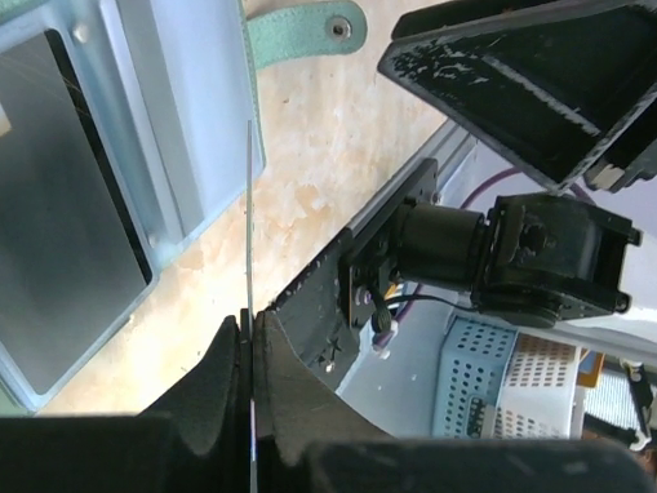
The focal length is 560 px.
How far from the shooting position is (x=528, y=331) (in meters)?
0.77

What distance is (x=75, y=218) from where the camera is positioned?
14.8 centimetres

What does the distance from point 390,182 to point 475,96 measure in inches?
9.13

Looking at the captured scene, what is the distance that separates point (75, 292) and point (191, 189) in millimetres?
59

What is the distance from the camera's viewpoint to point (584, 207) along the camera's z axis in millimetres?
388

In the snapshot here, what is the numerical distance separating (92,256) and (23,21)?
0.07 meters

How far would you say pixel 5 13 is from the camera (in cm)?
12.3

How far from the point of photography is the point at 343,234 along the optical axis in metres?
0.37

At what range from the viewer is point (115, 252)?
0.540ft

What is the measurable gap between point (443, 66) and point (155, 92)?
103 millimetres

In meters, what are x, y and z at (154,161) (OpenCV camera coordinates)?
(-0.056, -0.027, 0.174)

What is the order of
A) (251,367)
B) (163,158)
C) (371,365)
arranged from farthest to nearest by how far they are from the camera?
(371,365) > (163,158) > (251,367)

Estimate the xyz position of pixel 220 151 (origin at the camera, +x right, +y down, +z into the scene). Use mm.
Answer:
(-41, -36, 206)

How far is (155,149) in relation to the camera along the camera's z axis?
17.4 centimetres

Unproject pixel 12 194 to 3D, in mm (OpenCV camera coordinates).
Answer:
(-78, -13, 128)

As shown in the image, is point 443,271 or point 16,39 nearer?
point 16,39

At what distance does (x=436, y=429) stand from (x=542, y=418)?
0.15m

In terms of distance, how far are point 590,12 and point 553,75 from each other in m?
0.02

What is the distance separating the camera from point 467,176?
696mm

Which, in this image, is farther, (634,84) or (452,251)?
(452,251)

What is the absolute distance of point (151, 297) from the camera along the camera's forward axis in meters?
0.20

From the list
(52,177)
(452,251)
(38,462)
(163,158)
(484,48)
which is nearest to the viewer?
(38,462)

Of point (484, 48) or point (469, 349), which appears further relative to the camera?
point (469, 349)
